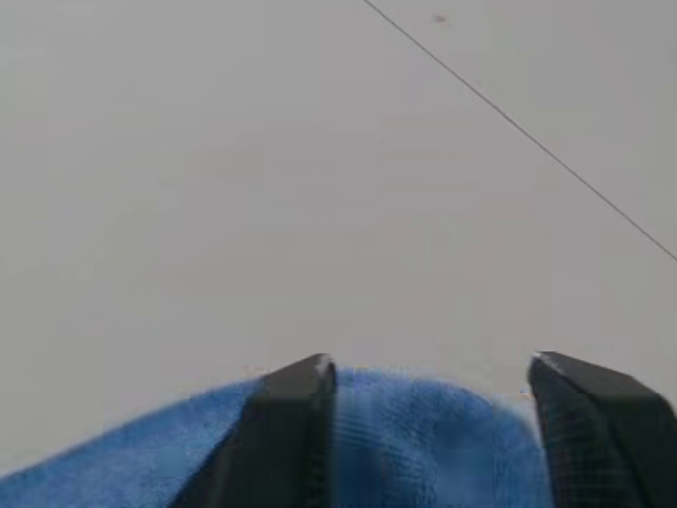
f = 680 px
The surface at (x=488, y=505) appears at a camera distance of 102 mm.
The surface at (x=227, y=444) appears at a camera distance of 72 mm.
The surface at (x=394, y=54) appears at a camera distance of 211 mm.
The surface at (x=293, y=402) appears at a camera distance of 77 mm.
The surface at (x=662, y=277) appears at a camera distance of 152 mm.
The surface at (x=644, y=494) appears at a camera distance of 61 mm.
